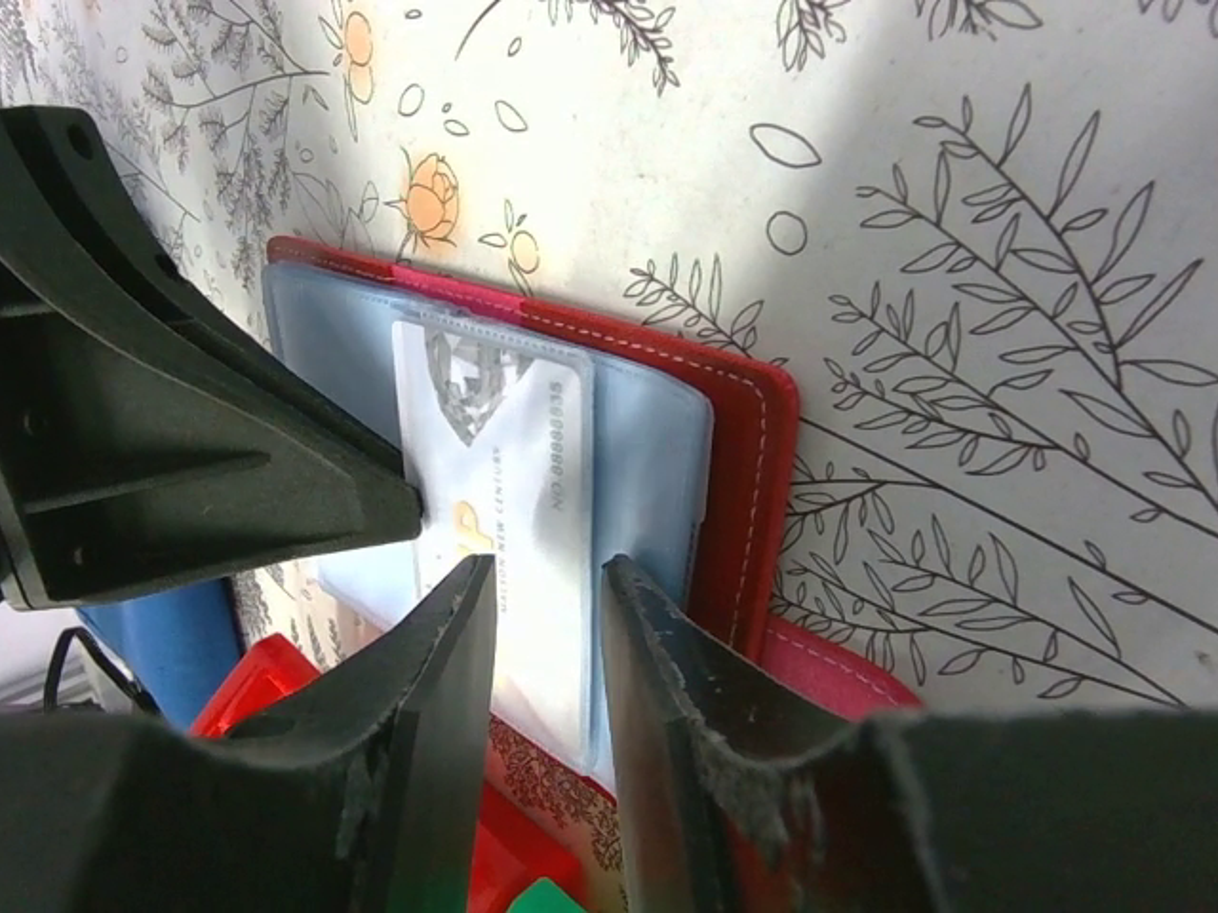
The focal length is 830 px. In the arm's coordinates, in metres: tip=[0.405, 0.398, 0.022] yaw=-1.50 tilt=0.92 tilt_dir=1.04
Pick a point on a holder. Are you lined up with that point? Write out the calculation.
Holder: at (737, 476)
Going straight down, the gripper lands at: (577, 552)
Error right in the picture ≈ 0.030 m
Error up in the picture ≈ 0.023 m
Picture right, in the arm's axes = (cos(yaw), sin(yaw)) = (cos(-1.50), sin(-1.50)) = (0.071, -0.997)
Picture up, in the arm's axes = (-sin(yaw), cos(yaw)) = (0.997, 0.071)
Move = error right · picture right + error up · picture up = 0.030 · (0.071, -0.997) + 0.023 · (0.997, 0.071) = (0.025, -0.028) m
New position = tip + move = (0.405, 0.398) + (0.025, -0.028) = (0.430, 0.370) m
Length of the move = √(0.025² + (-0.028)²) = 0.038 m
Lined up (within 0.02 m)? 0.038 ≥ 0.02, so no
